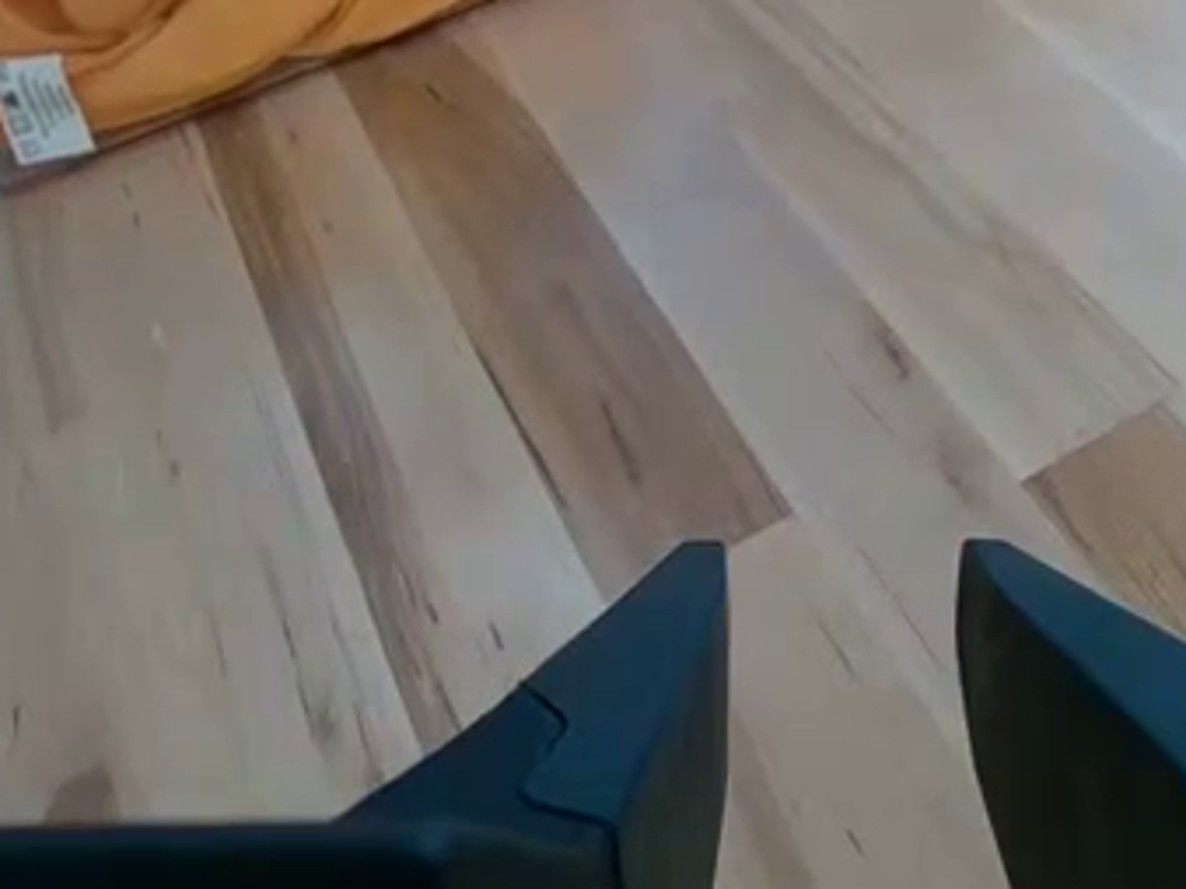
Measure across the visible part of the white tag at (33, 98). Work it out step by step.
True span ~ 2.9 cm
Opposite edges: (16, 57), (57, 157)
Span in pixels = sqrt((57 - 16)**2 + (157 - 57)**2) = 108 px
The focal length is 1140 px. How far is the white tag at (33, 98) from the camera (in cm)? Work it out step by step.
Distance from the camera = focal length * true span / span in pixels = 1140 * 2.9 / 108 = 30.6 cm
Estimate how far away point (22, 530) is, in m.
0.26
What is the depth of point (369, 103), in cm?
34.1
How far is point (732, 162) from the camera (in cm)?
30.9
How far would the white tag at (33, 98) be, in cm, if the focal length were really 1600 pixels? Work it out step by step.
Distance from the camera = focal length * true span / span in pixels = 1600 * 2.9 / 108 = 43.0 cm
